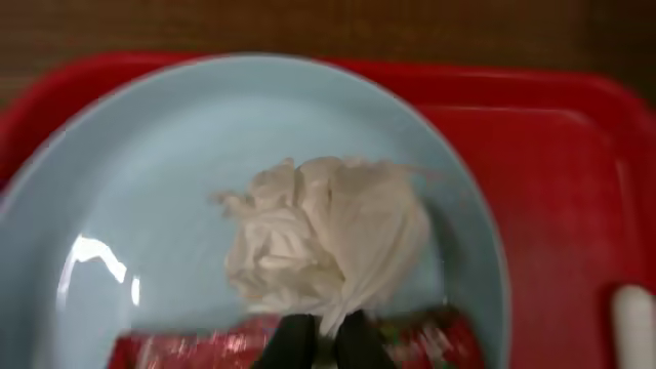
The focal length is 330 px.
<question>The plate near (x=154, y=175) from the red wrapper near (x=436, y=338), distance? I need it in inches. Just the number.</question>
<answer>4.9</answer>
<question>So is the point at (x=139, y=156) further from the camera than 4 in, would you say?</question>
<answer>Yes.</answer>
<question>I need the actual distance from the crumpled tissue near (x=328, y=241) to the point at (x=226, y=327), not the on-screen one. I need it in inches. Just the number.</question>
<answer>2.4</answer>
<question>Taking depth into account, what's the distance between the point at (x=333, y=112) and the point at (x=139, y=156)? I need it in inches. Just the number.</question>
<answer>3.1</answer>
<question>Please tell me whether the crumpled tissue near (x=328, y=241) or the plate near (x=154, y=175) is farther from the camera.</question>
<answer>plate</answer>
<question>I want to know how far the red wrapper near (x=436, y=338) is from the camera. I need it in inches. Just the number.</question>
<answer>4.9</answer>
